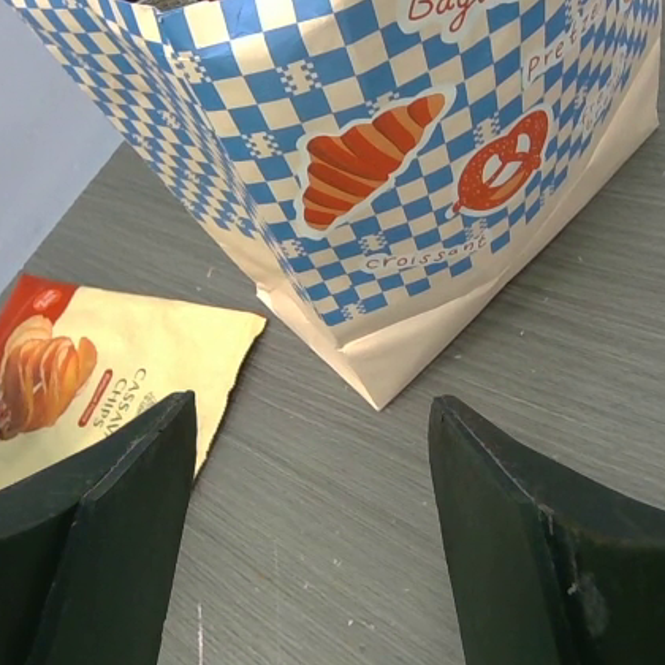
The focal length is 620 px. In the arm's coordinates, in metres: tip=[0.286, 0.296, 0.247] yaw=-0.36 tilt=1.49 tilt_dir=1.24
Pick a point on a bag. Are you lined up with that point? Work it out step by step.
Bag: at (376, 247)
Spot straight below the gripper: (490, 600)
Offset right in the image ~ -0.005 m
Offset up in the image ~ 0.127 m
Image right, in the arm's axes = (cos(yaw), sin(yaw)) = (cos(-0.36), sin(-0.36)) = (0.936, -0.352)
Image up, in the arm's axes = (-sin(yaw), cos(yaw)) = (0.352, 0.936)
Move = offset right * image right + offset up * image up = -0.005 * (0.936, -0.352) + 0.127 * (0.352, 0.936) = (0.040, 0.121) m
Target = tip + move = (0.286, 0.296) + (0.040, 0.121) = (0.326, 0.417) m
Length of the move = sqrt(0.040**2 + 0.121**2) = 0.127 m
Lined up (within 0.02 m)? 0.127 >= 0.02, so no
